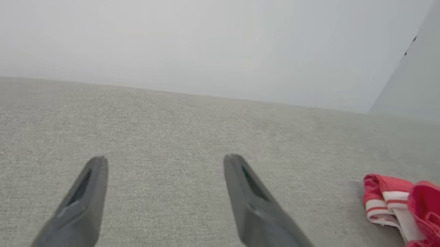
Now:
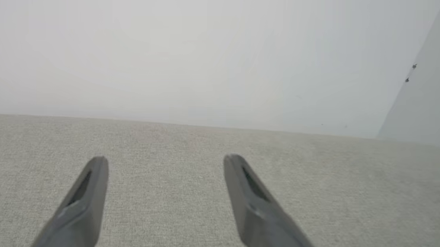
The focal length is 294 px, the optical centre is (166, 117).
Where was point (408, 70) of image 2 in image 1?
[407, 44]
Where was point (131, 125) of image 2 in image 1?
[109, 90]
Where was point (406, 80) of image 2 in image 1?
[404, 53]
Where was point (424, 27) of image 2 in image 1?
out of view
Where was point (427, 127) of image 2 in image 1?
[419, 104]
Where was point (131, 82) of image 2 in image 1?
[111, 41]
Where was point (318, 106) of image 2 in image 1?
[312, 77]
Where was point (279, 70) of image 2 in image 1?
[275, 35]
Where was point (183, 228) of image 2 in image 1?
[168, 219]
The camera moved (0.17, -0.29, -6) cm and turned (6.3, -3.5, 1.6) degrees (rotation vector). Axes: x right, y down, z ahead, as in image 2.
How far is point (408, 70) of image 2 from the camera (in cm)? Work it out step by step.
In image 1: (407, 44)
Lens distortion: too large to triangulate
Depth ≈ 69.3 cm
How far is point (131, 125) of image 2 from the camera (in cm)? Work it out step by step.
In image 1: (109, 90)
Lens distortion: small
With the camera's turn undone = (109, 90) rotated by (-6.3, 3.5, -1.6) degrees = (127, 124)
Parallax in x = 127 − 131 = -4 px, too small to triangulate
Depth ≈ 47.2 cm
